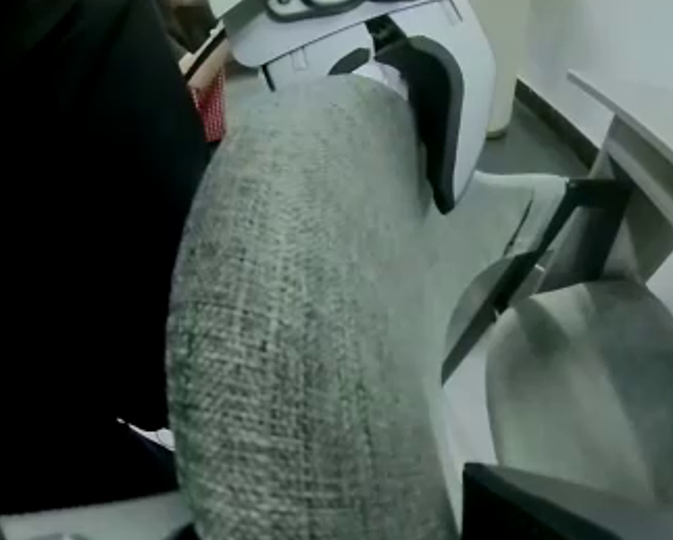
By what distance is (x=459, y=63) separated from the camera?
0.134 meters

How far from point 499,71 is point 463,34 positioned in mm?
1067

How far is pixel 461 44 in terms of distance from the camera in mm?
130

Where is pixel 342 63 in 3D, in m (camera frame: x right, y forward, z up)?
(0.000, 0.138, 0.097)

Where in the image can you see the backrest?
(311, 401)

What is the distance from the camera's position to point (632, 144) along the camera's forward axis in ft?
0.915

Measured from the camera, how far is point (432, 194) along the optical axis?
18.8 cm

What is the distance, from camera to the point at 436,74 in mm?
147

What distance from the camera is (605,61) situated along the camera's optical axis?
2.268 ft

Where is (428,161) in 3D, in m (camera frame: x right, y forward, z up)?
(0.052, 0.179, 0.066)

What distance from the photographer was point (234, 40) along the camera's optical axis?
13.1cm

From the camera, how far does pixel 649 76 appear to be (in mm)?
534

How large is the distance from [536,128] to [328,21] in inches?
53.56
